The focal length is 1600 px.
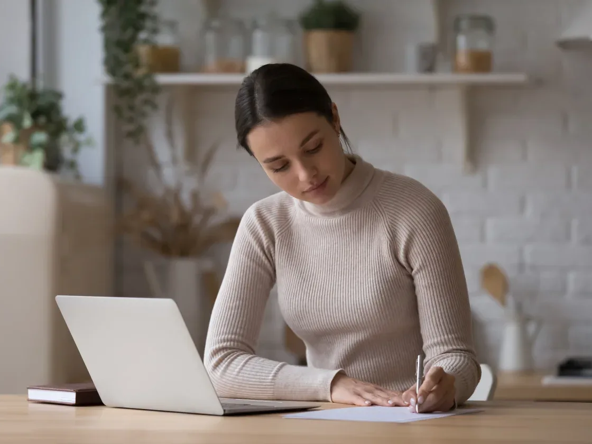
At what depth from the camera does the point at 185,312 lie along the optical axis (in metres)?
5.12

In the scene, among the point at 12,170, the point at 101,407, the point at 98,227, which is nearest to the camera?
the point at 101,407

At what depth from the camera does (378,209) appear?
9.89ft

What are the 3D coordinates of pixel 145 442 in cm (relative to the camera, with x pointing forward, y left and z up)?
(189, 18, -26)

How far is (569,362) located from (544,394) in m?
0.28

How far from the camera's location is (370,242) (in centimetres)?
299

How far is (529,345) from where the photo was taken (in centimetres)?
489

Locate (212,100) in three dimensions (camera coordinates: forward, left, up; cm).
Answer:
(534, 28, 41)

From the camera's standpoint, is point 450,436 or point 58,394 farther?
point 58,394

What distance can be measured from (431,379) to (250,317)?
711 mm

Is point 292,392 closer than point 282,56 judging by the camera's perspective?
Yes

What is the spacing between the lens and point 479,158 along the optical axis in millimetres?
5143

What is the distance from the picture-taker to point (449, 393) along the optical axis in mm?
2378

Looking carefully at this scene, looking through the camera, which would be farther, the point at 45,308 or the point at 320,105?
the point at 45,308

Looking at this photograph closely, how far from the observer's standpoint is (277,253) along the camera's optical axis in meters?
3.10

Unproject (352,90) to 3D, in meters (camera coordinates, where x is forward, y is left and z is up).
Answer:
(5.24, -0.18, 0.43)

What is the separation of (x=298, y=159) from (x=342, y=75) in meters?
2.16

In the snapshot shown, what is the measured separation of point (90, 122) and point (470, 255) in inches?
51.9

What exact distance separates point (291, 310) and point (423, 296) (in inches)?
12.9

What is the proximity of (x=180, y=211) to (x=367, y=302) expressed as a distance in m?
2.32

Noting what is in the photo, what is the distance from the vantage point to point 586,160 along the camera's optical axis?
5090 mm

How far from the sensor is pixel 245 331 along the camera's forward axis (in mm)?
2976

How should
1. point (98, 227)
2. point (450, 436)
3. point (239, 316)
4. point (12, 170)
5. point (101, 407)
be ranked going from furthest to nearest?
point (98, 227)
point (12, 170)
point (239, 316)
point (101, 407)
point (450, 436)
